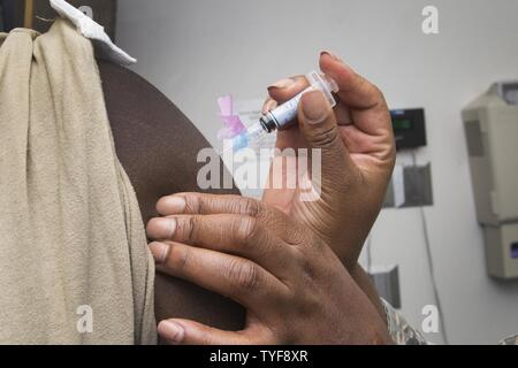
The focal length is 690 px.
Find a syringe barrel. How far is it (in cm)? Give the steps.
Pixel: (291, 105)
Opposite edges: (264, 128), (332, 79)
Size in the image = √((332 − 264)² + (128 − 79)²) = 84 px
Physical size ≈ 5.8 cm
Depth = focal length × physical size / size in the image = 690 × 5.8 / 84 = 47.6 cm
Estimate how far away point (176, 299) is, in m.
0.393
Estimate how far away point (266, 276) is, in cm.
38.8
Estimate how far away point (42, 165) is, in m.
0.364
